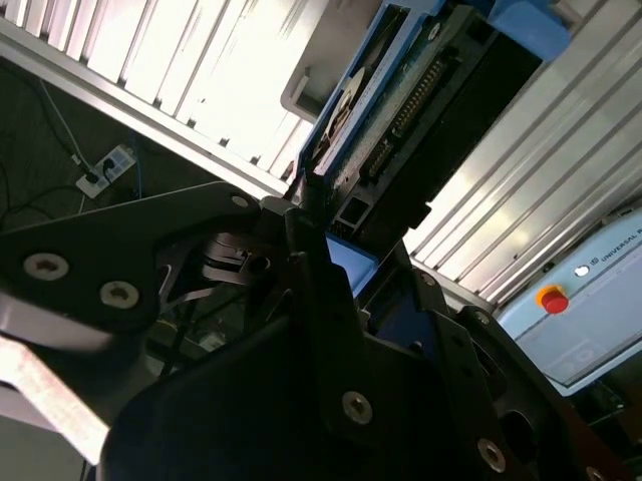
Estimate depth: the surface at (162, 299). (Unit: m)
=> It's 0.094 metres away.
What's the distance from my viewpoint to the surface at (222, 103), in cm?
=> It's 42.8 centimetres away.
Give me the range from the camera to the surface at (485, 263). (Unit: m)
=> The surface at (485, 263) sits about 0.537 metres away.
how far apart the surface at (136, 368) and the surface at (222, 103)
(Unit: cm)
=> Roughly 40.1 centimetres.
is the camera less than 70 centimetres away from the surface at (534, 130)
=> yes
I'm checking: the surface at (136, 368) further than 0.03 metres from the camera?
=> yes
